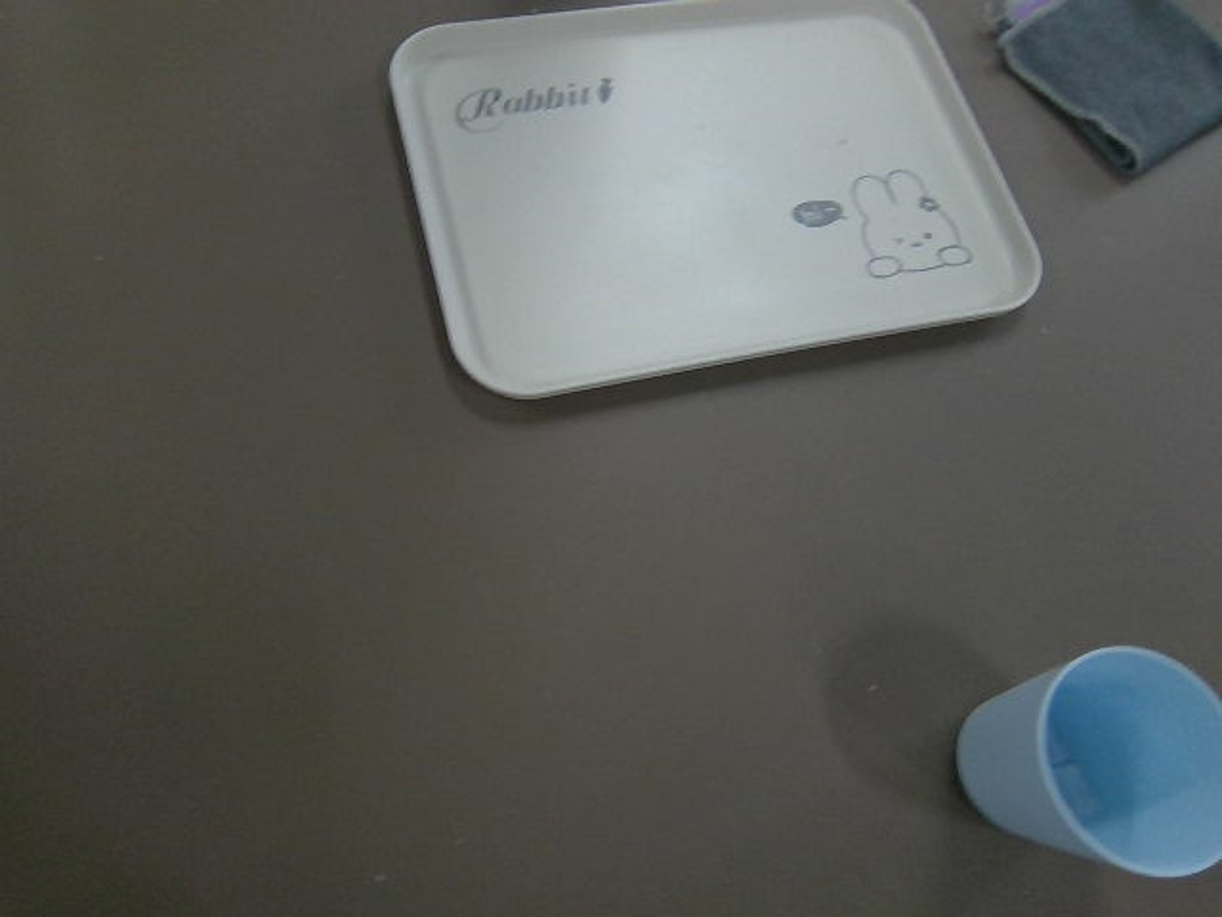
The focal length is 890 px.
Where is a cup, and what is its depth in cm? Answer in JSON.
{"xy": [1093, 759], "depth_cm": 36.4}
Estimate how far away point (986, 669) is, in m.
0.394
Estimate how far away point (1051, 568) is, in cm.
41.4
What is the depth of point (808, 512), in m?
0.410
